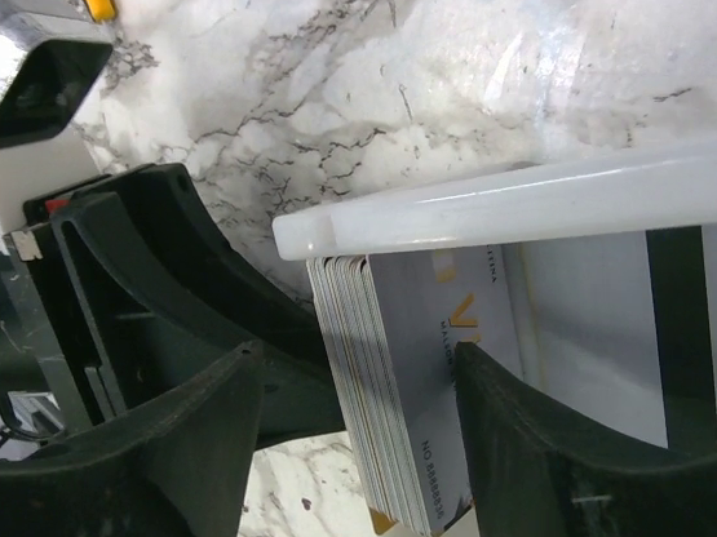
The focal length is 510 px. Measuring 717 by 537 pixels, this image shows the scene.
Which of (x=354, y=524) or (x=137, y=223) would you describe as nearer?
(x=137, y=223)

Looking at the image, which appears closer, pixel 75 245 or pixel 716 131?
pixel 716 131

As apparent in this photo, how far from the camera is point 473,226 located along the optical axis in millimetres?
105

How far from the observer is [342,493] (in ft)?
0.869

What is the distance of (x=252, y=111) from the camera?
9.08 inches

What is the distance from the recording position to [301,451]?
0.920ft

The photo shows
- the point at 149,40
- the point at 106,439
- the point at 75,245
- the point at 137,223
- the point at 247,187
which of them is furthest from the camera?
the point at 149,40

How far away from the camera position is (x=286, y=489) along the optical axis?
0.303m

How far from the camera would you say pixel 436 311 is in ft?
0.467

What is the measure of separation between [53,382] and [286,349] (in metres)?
0.085

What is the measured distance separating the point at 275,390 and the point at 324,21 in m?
0.137

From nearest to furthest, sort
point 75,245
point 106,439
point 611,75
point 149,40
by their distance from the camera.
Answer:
point 106,439 < point 611,75 < point 75,245 < point 149,40

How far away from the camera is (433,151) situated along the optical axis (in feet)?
0.572

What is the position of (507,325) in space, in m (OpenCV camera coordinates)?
(0.048, 0.019, 0.162)

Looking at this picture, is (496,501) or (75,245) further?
(75,245)

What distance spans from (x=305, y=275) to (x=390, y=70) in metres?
0.100

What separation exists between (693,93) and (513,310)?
7.9 centimetres

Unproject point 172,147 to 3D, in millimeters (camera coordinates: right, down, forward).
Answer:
(-101, -66, 282)

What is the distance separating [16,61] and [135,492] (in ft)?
0.416

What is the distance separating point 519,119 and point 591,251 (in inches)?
1.76

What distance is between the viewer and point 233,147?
246mm

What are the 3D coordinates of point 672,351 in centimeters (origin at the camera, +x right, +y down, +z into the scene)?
(8.9, 2.4, 13.9)

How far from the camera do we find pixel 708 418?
0.136 m
